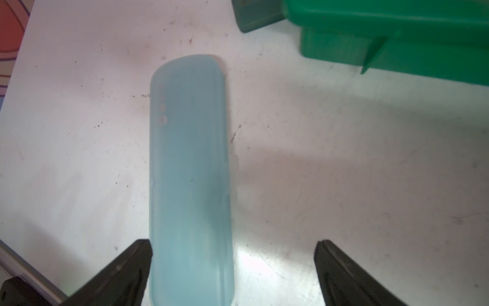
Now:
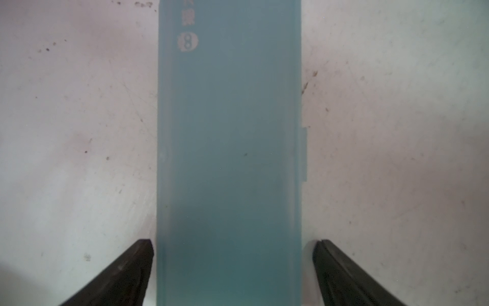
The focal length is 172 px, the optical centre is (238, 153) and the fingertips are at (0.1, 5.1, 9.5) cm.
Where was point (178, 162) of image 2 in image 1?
[161, 186]
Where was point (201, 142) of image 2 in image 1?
[172, 174]
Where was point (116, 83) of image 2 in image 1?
[132, 142]
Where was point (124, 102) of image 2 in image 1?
[135, 152]
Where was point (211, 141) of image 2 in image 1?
[178, 173]
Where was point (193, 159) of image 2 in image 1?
[169, 184]
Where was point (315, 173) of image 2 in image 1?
[243, 189]
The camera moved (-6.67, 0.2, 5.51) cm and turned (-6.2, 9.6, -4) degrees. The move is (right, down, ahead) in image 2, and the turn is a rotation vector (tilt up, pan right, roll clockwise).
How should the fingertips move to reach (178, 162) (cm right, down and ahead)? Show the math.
Match in image 1: (161, 186)
Lens distortion: small
Without the rotation = (161, 186) rotated by (6.2, -9.6, 4) degrees = (123, 162)
Shift in x = 123 − 178 = -55 px
Pixels from centre = 123 − 238 = -115 px
Depth = (focal length × move right − pixels from centre × move ahead) / shift = (172 × (-6.67) − (-115) × 5.51) / (-55) = (-1147.24 − (-633.65)) / (-55) = -513.59 / (-55) = 9.3 cm
Right of the camera = (x − centre x) × depth / focal length = (178 − 238) × 9.3 / 172 = -3.2 cm
Down from the camera = (y − centre y) × depth / focal length = (162 − 153) × 9.3 / 172 = 0.5 cm
Offset = (right, down, depth) − fingertips = (-3.2, 0.5, 9.3) − (0.1, 5.1, 9.5) = (-3.3, -4.6, -0.2) cm
Between the fingers? no
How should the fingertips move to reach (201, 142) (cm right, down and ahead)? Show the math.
Match in image 1: (172, 174)
Lens distortion: small
Without the rotation = (172, 174) rotated by (6.2, -9.6, 4) degrees = (136, 150)
Shift in x = 136 − 201 = -65 px
Pixels from centre = 136 − 238 = -102 px
Depth = (focal length × move right − pixels from centre × move ahead) / shift = (172 × (-6.67) − (-102) × 5.51) / (-65) = (-1147.24 − (-562.02)) / (-65) = -585.22 / (-65) = 9.0 cm
Right of the camera = (x − centre x) × depth / focal length = (201 − 238) × 9.0 / 172 = -1.9 cm
Down from the camera = (y − centre y) × depth / focal length = (142 − 153) × 9.0 / 172 = -0.6 cm
Offset = (right, down, depth) − fingertips = (-1.9, -0.6, 9.0) − (0.1, 5.1, 9.5) = (-2.0, -5.7, -0.5) cm
Between the fingers? no
